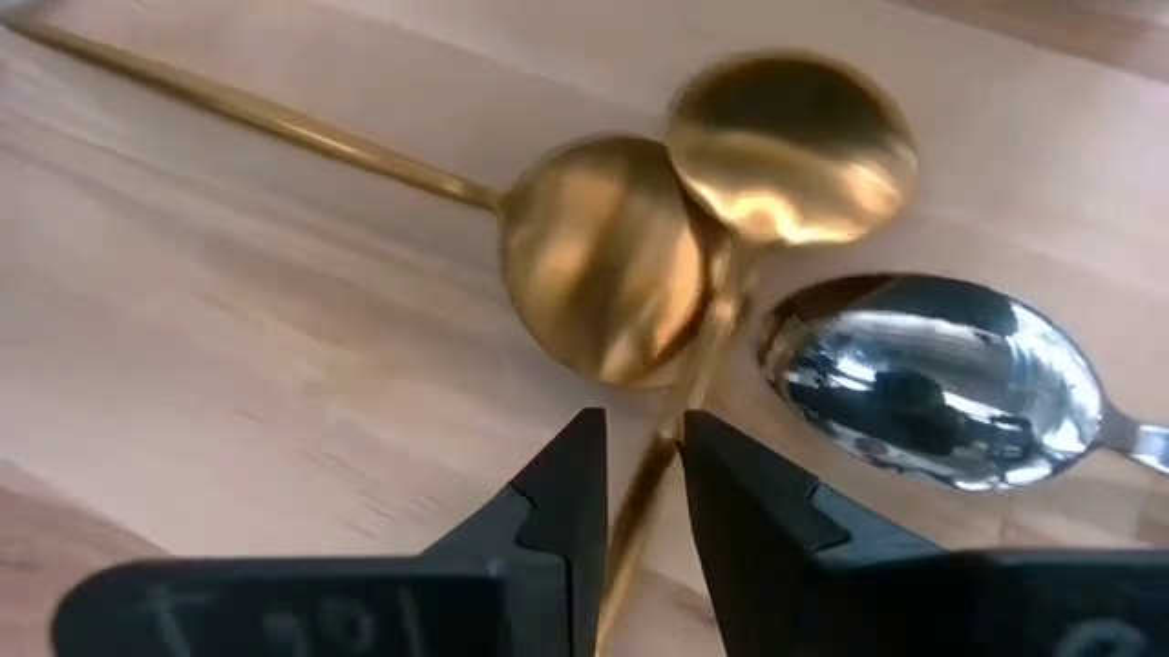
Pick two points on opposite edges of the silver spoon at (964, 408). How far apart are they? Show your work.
Physical size ≈ 3.9 cm
Opposite edges: (944, 485), (995, 290)
Apparent size = √((995 − 944)² + (485 − 290)²) = 202 px
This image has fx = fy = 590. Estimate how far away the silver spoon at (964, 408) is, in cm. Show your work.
Distance from the camera = focal length × physical size ÷ apparent size = 590 × 3.9 ÷ 202 = 11.4 cm
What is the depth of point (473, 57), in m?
0.145
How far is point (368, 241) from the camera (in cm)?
14.1
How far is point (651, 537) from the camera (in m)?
0.122
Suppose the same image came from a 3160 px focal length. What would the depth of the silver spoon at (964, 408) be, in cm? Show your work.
Distance from the camera = focal length × physical size ÷ apparent size = 3160 × 3.9 ÷ 202 = 61.0 cm
